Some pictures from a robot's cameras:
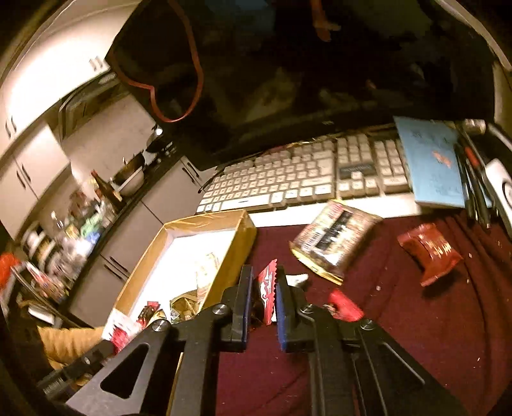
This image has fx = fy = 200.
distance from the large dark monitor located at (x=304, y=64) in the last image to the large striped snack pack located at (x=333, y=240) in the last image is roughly 0.258 metres
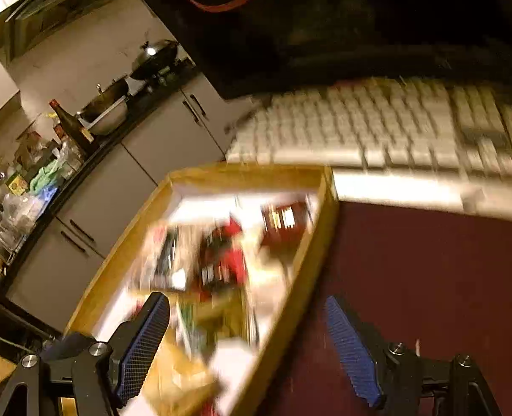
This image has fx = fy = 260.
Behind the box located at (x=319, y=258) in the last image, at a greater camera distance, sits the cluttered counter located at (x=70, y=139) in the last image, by 0.610 metres.
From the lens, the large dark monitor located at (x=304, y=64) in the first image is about 0.225 metres away.
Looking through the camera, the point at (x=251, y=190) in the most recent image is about 0.303 metres away.
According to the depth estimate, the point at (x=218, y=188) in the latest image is 0.327 metres from the camera.
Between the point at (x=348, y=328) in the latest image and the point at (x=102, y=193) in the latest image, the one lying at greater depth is the point at (x=102, y=193) in the latest image.
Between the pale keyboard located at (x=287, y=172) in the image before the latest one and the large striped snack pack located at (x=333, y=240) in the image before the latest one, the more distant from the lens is the pale keyboard.
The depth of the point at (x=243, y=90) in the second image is 0.405 metres.
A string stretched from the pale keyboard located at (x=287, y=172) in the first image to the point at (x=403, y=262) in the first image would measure 0.226 metres.
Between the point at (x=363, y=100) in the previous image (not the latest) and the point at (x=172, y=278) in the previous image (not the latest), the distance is 0.445 metres.
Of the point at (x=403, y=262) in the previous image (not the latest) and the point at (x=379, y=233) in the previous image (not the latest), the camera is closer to the point at (x=403, y=262) in the previous image (not the latest).
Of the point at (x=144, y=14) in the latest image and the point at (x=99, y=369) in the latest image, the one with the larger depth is the point at (x=144, y=14) in the latest image.
